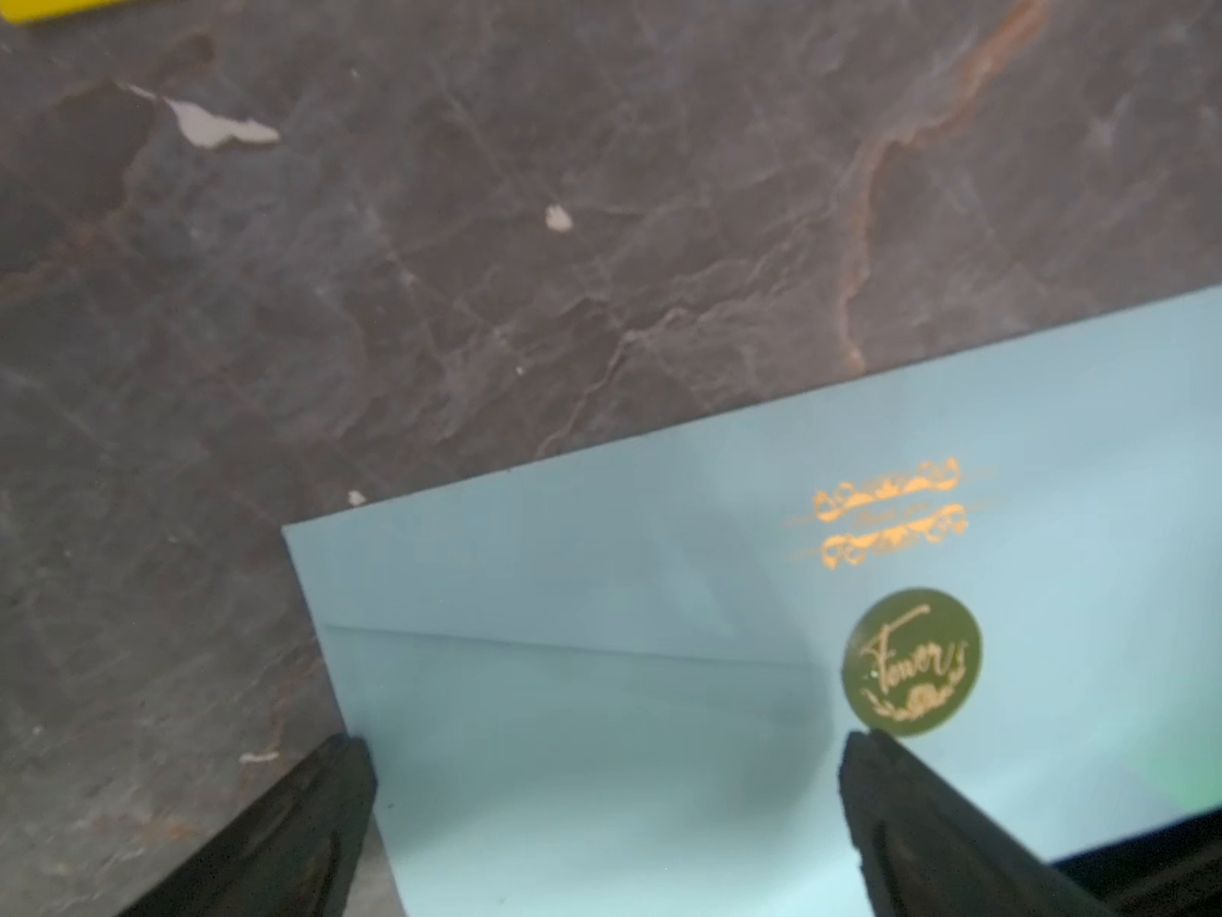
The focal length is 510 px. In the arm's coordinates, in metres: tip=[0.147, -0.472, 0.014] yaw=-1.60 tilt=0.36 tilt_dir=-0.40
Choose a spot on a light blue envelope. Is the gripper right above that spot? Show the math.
Light blue envelope: at (590, 594)
Where the gripper would land: (600, 735)
Error right in the picture ~ -0.002 m
Error up in the picture ~ 0.027 m
Picture right, in the arm's axes = (cos(yaw), sin(yaw)) = (cos(-1.60), sin(-1.60)) = (-0.029, -1.000)
Picture up, in the arm's axes = (-sin(yaw), cos(yaw)) = (1.000, -0.029)
Move = error right * picture right + error up * picture up = -0.002 * (-0.029, -1.000) + 0.027 * (1.000, -0.029) = (0.027, 0.001) m
New position = tip + move = (0.147, -0.472) + (0.027, 0.001) = (0.174, -0.471) m
Distance to move = sqrt(0.027**2 + 0.001**2) = 0.027 m
Lined up (within 0.02 m)? 0.027 >= 0.02, so no
